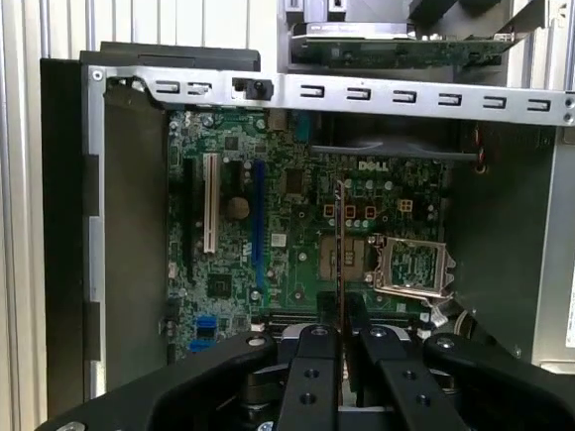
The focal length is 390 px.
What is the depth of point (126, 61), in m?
0.196
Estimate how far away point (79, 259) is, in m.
0.196
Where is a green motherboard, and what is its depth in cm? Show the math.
Location: (253, 207)
Opposite edges: (169, 233), (442, 233)
Size in pixels = 442 - 169 = 273 px
Real size ≈ 24.7 cm
Depth = focal length · real size / size in pixels = 390 · 24.7 / 273 = 35.3 cm
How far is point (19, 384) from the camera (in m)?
0.373
